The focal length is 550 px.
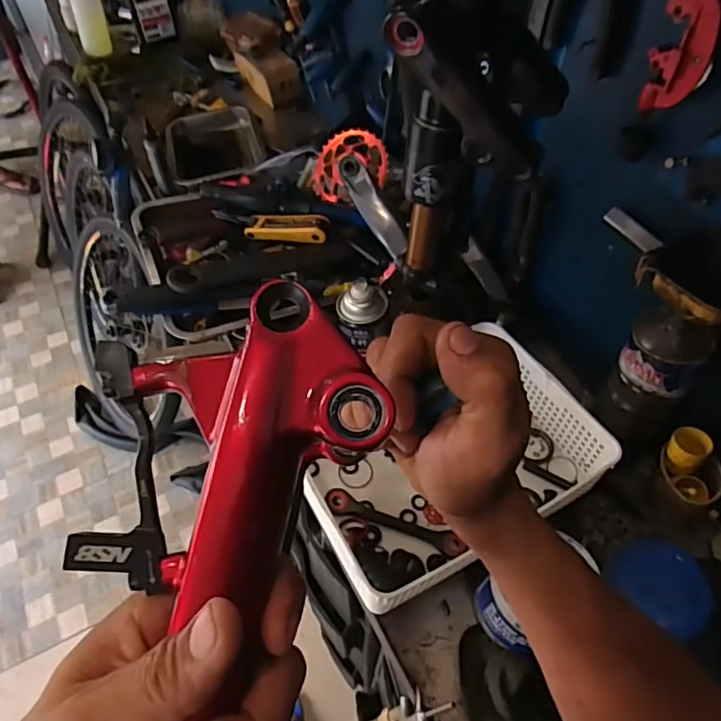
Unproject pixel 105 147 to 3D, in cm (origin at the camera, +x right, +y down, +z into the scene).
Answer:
(-52.4, -43.7, 112.3)

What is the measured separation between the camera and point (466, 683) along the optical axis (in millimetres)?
539

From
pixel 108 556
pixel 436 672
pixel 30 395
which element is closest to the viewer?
pixel 108 556

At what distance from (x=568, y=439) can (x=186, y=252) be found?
598mm

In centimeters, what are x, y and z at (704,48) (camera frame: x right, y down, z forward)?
(29.1, -26.4, 46.3)

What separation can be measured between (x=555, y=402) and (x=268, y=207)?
50.7cm

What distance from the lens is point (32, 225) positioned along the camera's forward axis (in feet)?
7.730

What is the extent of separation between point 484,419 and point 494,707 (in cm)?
43.2

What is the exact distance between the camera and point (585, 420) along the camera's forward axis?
64.3cm

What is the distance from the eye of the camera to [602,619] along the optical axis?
11.13 inches

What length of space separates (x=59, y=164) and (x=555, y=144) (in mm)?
2098

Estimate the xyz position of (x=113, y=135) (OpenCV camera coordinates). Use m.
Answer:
(-0.507, -0.461, 1.124)

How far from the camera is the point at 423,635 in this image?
1.896 ft

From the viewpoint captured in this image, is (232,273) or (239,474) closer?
(239,474)

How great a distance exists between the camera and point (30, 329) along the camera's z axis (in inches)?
79.15

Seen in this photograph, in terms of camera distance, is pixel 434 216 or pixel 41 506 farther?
pixel 41 506

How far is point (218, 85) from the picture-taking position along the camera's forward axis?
132.3 centimetres

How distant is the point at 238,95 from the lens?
131.3 cm

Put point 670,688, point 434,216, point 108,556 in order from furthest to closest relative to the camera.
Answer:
point 434,216, point 670,688, point 108,556

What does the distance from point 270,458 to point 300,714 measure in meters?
1.324

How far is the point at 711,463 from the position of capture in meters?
0.613

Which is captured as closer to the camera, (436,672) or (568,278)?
(436,672)

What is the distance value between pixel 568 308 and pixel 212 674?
676mm
